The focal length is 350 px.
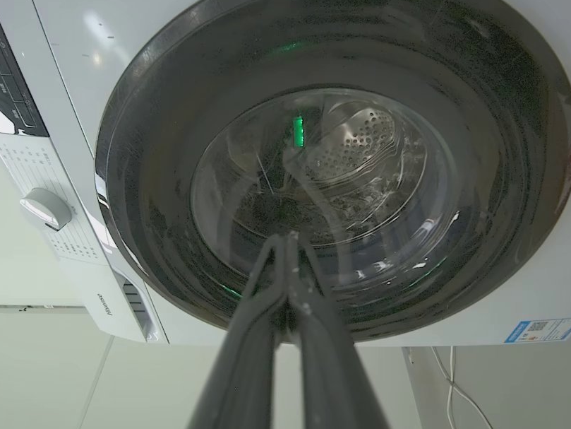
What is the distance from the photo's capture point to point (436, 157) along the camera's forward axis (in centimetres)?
37.1

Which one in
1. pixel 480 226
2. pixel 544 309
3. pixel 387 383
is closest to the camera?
pixel 480 226

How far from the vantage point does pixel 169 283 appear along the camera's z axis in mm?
455

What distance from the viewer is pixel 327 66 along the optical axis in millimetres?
292

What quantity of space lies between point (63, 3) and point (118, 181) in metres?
0.156

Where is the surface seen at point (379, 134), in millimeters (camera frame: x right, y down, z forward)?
(101, -86, 378)

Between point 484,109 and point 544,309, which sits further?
point 544,309

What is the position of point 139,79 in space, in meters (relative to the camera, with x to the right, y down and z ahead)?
(-0.118, -0.109, 0.281)

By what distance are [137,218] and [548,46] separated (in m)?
0.419

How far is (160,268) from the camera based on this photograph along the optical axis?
438 millimetres

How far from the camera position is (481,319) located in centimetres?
54.9

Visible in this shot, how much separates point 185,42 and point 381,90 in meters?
0.169

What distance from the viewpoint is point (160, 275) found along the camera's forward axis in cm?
44.5

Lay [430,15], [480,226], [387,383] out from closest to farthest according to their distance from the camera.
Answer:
[430,15] < [480,226] < [387,383]

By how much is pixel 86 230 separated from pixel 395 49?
41.9 cm

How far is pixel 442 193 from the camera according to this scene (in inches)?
15.66

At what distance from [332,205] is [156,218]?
0.716 ft

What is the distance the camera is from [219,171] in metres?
0.391

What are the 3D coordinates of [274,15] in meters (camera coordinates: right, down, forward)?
(-0.008, -0.146, 0.257)

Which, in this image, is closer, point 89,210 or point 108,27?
point 108,27

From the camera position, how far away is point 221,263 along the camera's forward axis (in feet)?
1.549

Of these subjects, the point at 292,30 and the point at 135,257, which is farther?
the point at 135,257

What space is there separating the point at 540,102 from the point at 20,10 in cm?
45.4
